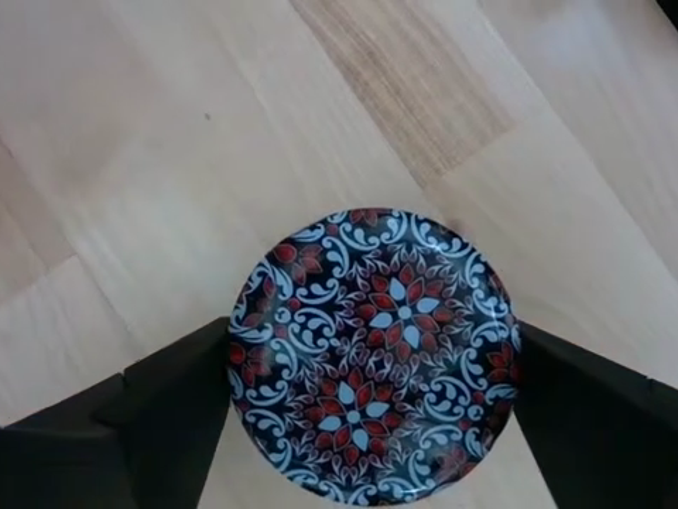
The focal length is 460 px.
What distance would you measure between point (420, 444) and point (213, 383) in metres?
0.04

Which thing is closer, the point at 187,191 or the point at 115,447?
the point at 115,447

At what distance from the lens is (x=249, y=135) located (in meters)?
0.14

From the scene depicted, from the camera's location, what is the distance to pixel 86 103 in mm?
135

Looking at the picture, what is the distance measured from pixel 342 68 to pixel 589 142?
3.08 inches

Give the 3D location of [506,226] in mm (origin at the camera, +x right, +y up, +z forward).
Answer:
(50, 8, 138)

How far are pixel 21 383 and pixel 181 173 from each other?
7.8 cm

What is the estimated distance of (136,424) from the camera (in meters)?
0.06

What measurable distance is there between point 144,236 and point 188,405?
7.2 centimetres

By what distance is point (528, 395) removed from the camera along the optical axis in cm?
9.4

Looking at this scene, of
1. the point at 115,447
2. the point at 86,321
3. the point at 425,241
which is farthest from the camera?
the point at 86,321

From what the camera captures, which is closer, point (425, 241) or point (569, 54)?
point (425, 241)

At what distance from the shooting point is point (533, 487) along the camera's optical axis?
0.13 m

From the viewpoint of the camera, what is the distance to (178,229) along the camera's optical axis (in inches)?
5.28

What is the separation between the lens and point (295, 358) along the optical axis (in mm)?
93

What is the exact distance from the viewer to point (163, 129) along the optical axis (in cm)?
13.6

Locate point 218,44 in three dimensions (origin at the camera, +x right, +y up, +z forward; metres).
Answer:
(-0.037, 0.064, 0.138)

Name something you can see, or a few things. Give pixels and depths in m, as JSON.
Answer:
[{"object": "dark red-and-blue patterned tin", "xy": [372, 375], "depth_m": 0.093}]
